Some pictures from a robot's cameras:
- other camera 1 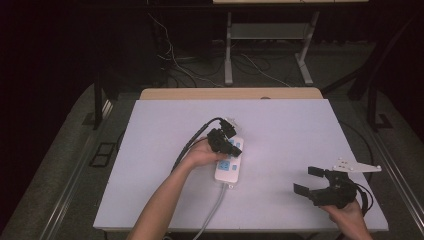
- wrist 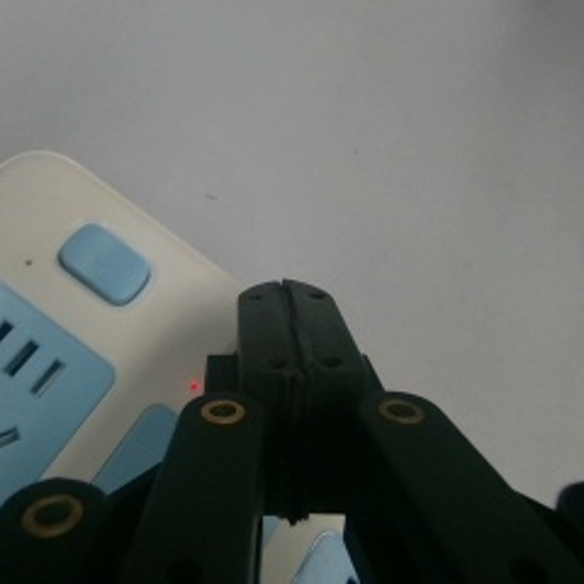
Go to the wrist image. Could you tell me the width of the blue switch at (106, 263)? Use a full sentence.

In reality, the blue switch at (106, 263) is 1.2 centimeters wide.

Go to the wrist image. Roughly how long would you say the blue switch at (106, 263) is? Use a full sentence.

From one end to the other, the blue switch at (106, 263) is roughly 1.9 centimeters.

